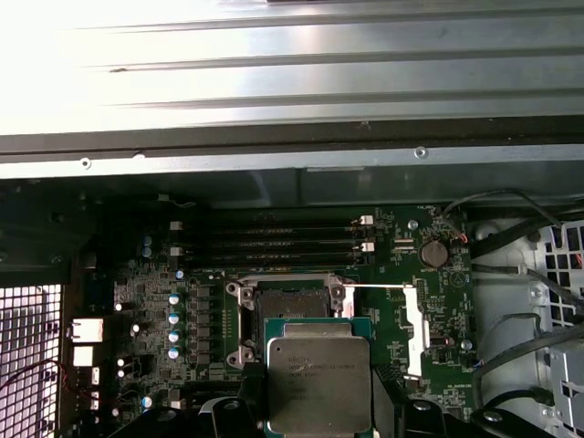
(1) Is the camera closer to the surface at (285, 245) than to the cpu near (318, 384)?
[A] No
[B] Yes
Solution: A
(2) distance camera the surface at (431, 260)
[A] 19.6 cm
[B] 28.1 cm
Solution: B
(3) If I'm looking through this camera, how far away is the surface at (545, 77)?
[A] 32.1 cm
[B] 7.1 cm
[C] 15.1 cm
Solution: A
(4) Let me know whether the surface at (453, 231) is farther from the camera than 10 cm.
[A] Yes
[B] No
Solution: A
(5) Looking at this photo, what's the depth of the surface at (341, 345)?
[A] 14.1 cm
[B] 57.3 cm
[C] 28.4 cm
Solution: A
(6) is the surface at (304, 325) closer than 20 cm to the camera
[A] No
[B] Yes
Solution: B
